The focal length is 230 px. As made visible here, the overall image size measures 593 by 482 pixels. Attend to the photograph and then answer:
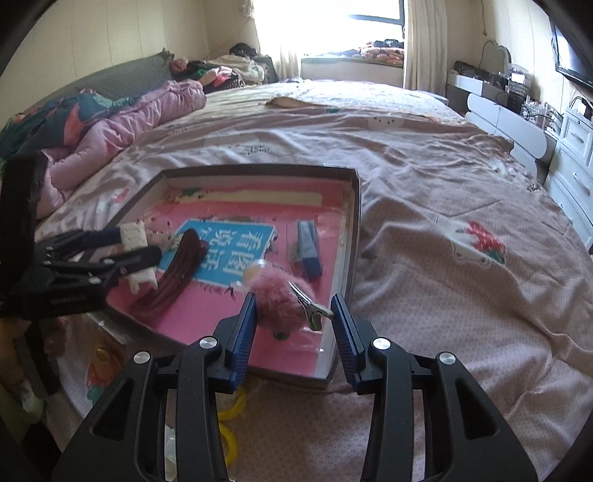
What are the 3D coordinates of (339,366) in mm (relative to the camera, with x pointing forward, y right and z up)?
(134, 30, -82)

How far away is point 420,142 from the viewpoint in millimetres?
384

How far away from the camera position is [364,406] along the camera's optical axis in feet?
0.365

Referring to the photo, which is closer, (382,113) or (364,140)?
(364,140)

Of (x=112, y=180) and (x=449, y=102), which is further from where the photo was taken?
(x=449, y=102)

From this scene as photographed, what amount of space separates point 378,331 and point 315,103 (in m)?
0.731

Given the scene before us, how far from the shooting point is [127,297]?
0.609ft

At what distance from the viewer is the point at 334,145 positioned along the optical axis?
0.386m

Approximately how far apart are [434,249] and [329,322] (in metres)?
0.119

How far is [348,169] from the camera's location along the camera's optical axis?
25.0 centimetres

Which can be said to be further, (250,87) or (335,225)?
(250,87)

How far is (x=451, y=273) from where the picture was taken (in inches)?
6.72

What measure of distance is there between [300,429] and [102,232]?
247mm

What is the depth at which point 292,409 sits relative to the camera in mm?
118

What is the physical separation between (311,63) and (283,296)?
2.890 meters

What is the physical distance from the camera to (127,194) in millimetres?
349

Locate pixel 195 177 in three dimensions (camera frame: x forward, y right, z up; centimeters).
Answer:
(31.2, -14.8, 10.0)
